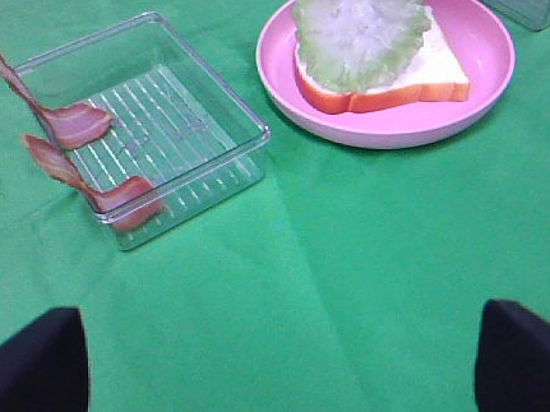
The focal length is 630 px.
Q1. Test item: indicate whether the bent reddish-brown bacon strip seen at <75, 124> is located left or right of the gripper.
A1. Left

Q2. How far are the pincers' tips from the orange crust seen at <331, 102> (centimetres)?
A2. 40.1cm

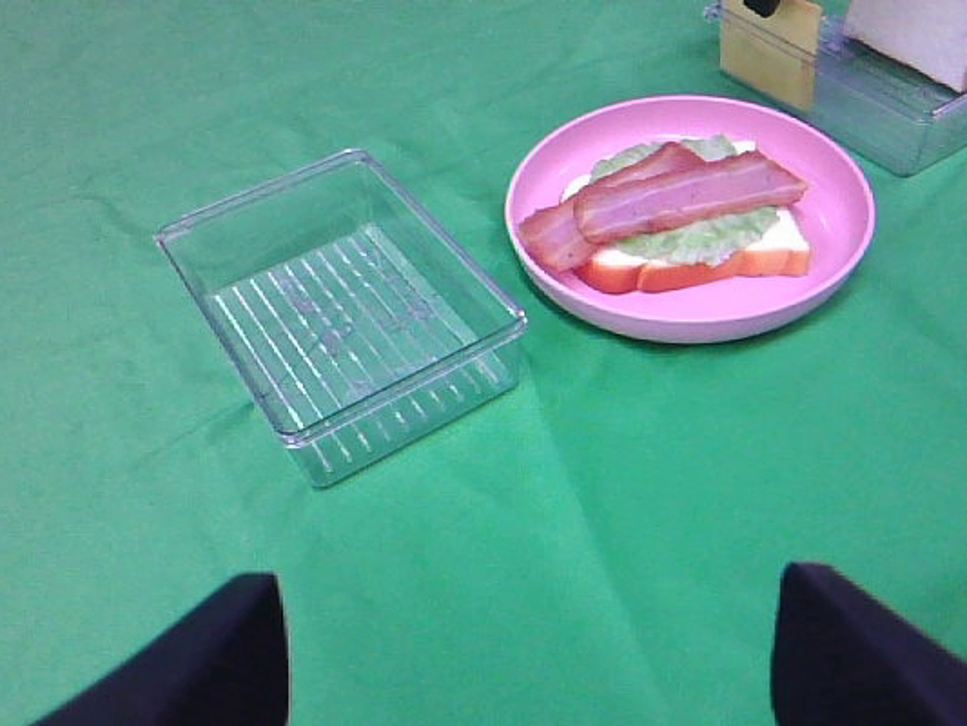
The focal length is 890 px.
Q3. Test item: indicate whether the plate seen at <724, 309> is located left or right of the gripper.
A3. Right

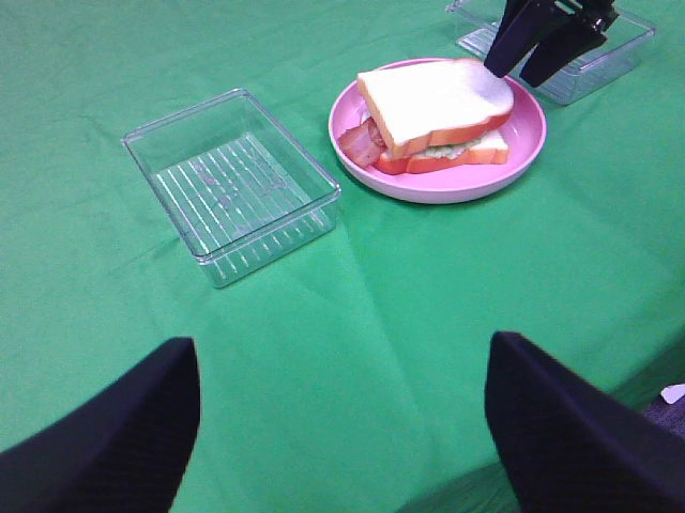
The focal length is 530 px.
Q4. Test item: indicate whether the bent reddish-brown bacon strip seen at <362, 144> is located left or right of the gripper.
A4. Right

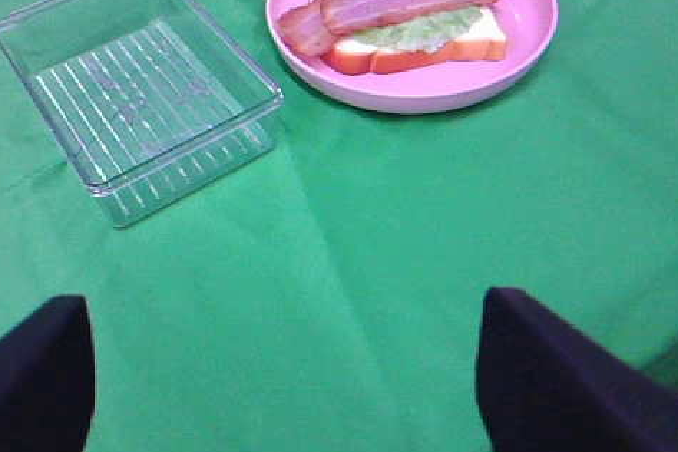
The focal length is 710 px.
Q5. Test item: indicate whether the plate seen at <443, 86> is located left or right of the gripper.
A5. Right

